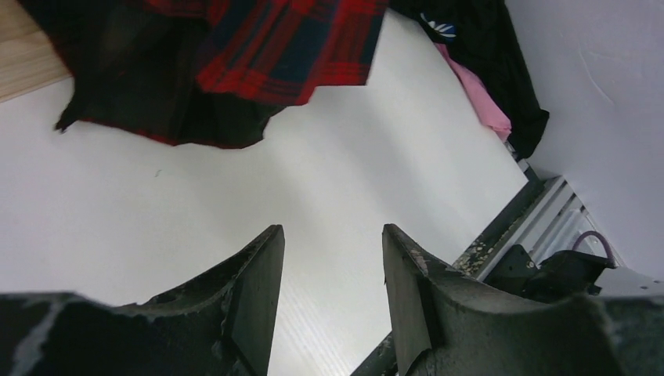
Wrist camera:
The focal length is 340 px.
Figure out whether the spot at pixel column 543, row 132 or the spot at pixel column 99, row 18 is nearer the camera.
Answer:
the spot at pixel column 99, row 18
Camera distance of the spot at pixel column 373, row 232?
Answer:
about 17.7 in
Tell me: the spot at pixel column 527, row 187 or the spot at pixel column 240, row 359, which is nearer the camera?
Answer:
the spot at pixel column 240, row 359
